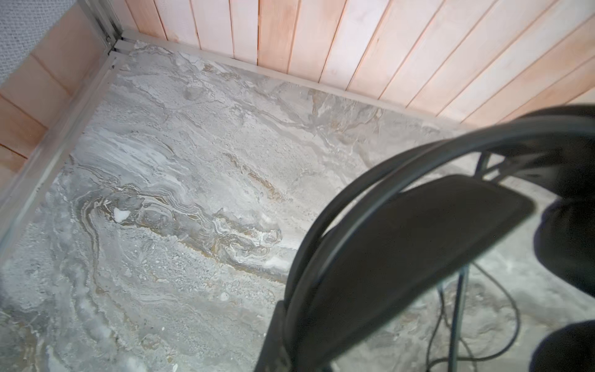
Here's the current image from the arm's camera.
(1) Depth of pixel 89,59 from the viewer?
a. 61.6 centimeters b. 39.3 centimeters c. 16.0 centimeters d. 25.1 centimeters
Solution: b
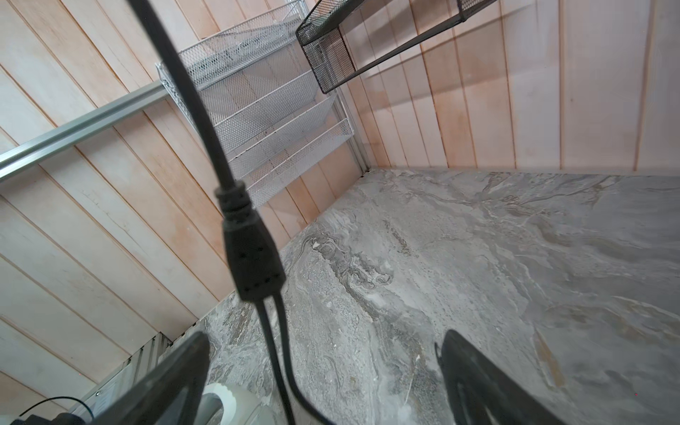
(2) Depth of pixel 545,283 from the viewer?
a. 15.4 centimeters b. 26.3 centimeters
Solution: b
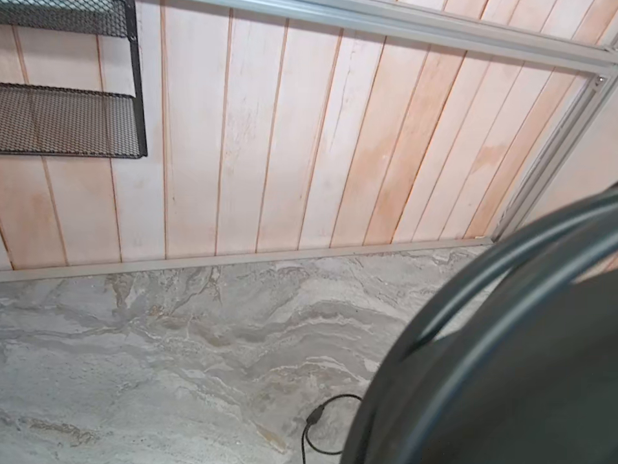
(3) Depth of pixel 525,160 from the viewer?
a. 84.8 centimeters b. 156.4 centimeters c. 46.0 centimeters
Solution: a
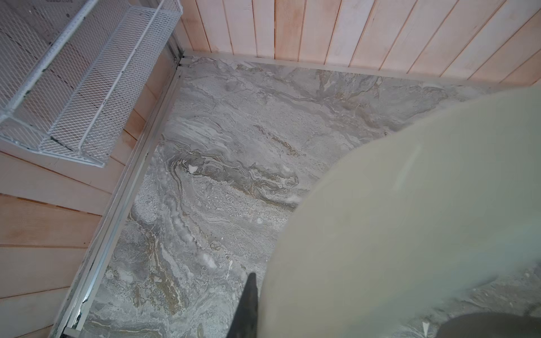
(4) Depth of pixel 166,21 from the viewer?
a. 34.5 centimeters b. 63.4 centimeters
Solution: a
